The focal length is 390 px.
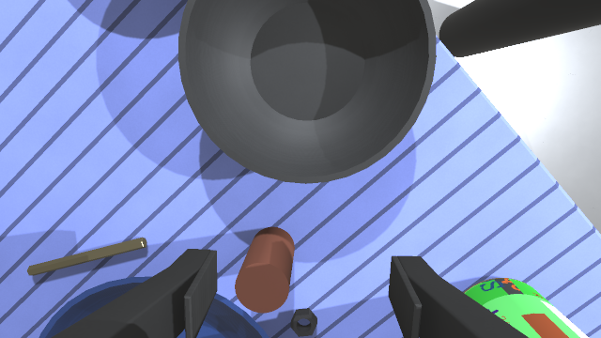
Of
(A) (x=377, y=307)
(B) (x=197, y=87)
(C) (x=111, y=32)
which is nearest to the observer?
(B) (x=197, y=87)

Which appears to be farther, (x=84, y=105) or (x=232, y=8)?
(x=84, y=105)

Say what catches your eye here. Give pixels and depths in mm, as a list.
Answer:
- cylinder (266, 271): 167 mm
- nut (301, 328): 219 mm
- bowl (307, 81): 192 mm

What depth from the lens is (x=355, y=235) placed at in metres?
0.210

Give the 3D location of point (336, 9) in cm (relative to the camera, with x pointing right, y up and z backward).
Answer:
(1.7, 7.5, -18.5)

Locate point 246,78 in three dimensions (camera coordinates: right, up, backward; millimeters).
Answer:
(-26, 44, -191)

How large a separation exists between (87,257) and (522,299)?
0.732 feet

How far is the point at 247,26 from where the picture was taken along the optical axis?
185 mm

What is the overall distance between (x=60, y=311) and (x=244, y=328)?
93 mm

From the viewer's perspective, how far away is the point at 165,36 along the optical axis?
0.194 metres

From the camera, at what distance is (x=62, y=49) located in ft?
0.647

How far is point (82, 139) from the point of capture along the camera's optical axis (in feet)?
0.675

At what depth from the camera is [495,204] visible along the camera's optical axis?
0.204 m

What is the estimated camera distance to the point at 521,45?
779mm

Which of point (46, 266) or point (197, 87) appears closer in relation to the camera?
point (197, 87)

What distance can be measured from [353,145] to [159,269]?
5.07 inches

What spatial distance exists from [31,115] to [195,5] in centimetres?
11.4

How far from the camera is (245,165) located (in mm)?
171
